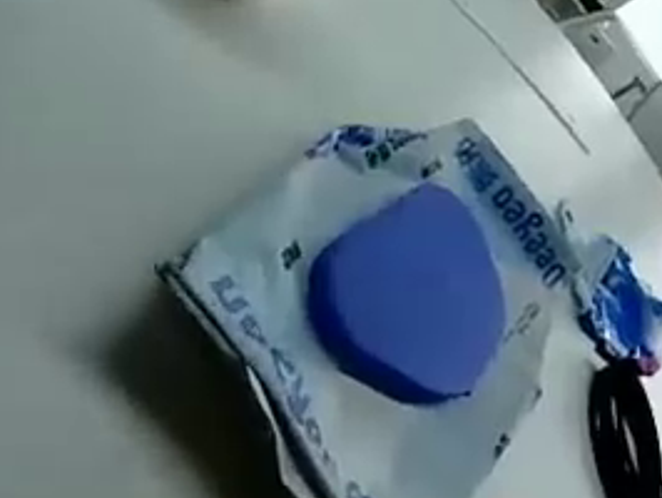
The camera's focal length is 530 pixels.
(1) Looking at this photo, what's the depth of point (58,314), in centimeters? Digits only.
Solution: 10.7
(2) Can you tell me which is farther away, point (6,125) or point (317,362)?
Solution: point (317,362)
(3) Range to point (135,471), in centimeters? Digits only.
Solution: 10.3
